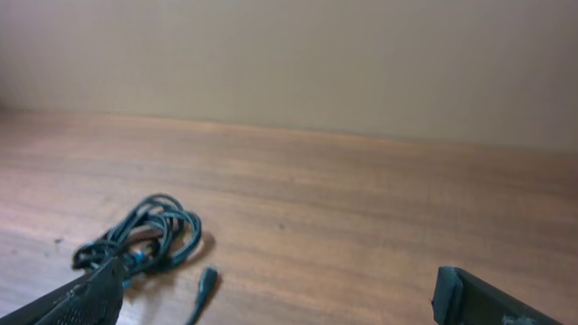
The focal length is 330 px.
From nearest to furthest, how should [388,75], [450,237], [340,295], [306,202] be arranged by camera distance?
[340,295]
[450,237]
[306,202]
[388,75]

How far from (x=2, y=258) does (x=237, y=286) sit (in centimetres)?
29.9

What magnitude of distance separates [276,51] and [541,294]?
508mm

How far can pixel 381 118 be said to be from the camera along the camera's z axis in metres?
0.61

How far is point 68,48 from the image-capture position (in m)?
0.73

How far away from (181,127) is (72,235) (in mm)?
326

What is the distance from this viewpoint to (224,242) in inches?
15.65

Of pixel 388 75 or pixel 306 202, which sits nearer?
pixel 306 202

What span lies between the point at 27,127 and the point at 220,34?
0.51 metres

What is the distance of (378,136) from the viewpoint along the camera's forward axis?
24.37 inches

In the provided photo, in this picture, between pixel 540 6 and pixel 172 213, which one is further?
pixel 540 6

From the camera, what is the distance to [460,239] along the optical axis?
386 millimetres

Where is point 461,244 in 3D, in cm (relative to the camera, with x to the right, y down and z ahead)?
(19.8, 9.3, 37.9)

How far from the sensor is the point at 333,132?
636mm

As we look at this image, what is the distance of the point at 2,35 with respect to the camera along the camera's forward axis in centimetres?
76.4

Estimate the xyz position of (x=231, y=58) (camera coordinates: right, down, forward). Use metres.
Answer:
(-0.110, -0.199, 0.630)

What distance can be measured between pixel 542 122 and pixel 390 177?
27.1 centimetres

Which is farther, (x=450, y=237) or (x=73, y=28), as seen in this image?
(x=73, y=28)

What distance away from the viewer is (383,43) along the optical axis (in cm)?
54.1

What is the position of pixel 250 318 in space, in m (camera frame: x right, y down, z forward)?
(-0.036, 0.147, 0.311)

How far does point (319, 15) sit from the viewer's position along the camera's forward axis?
0.55m

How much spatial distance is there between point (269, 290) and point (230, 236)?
96mm

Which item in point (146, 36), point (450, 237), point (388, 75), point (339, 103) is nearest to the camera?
point (450, 237)
